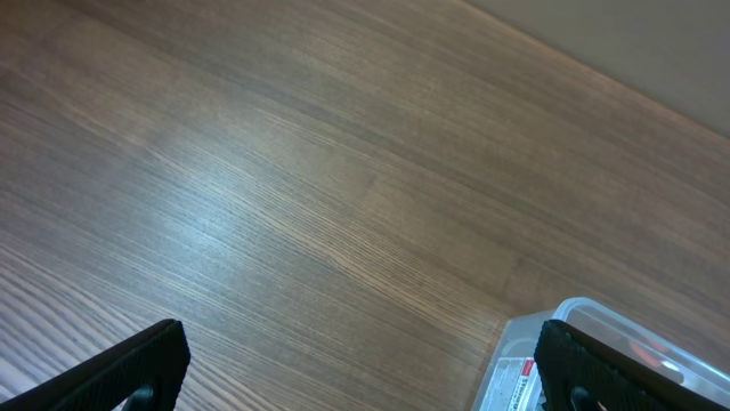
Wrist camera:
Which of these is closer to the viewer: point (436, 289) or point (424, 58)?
Point (436, 289)
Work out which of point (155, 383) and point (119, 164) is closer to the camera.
Point (155, 383)
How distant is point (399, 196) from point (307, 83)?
Approx. 0.160 m
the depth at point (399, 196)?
Approx. 0.374 m
